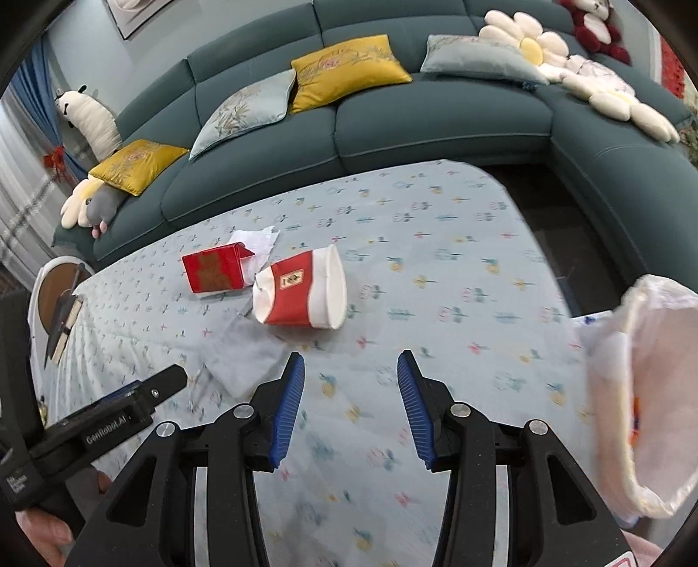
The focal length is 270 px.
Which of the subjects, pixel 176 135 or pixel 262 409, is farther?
pixel 176 135

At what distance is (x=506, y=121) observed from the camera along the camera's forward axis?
1.866 feet

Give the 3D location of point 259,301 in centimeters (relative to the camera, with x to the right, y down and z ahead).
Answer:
(-8.9, 0.8, 25.4)

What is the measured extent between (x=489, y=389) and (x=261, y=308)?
0.704ft

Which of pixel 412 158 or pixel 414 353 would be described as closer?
pixel 414 353

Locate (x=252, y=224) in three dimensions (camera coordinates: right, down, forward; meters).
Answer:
(-0.150, -0.105, 0.386)

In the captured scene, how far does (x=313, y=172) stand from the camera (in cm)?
73.8

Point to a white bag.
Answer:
(645, 392)

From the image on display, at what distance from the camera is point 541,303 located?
204 mm

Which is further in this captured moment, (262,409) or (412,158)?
(412,158)

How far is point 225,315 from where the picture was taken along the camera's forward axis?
0.30m

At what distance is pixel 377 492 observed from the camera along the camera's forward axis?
16.1 centimetres

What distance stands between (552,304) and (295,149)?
0.74 m

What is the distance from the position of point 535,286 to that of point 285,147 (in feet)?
2.44

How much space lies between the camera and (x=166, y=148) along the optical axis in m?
1.01

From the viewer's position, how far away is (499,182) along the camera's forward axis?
0.91 metres

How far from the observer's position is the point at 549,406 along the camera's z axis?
0.515ft

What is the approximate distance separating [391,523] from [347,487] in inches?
1.79
